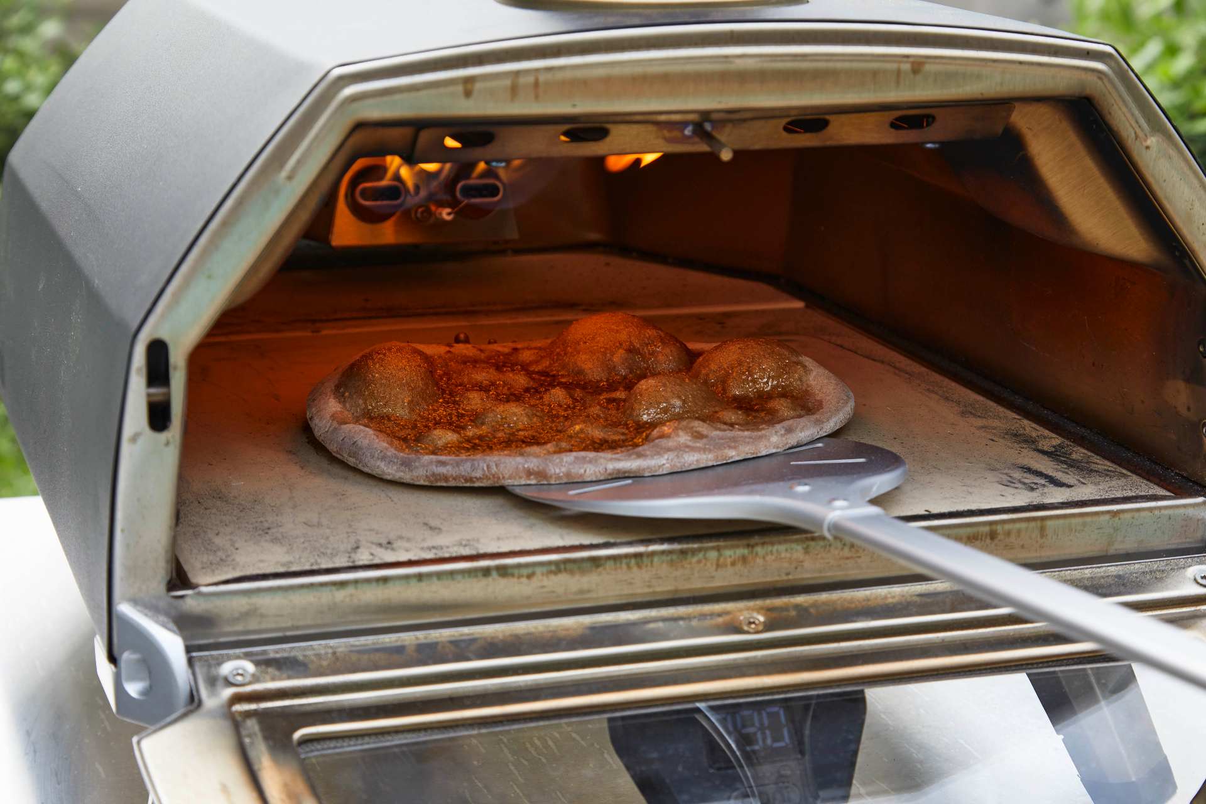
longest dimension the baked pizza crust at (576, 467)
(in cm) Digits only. 24.3
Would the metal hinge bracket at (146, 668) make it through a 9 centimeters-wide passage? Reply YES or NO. YES
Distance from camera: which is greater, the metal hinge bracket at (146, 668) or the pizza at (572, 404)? pizza
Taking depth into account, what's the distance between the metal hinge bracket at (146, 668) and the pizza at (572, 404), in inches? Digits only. 11.3
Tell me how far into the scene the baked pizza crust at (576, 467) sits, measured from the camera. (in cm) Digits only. 84.6
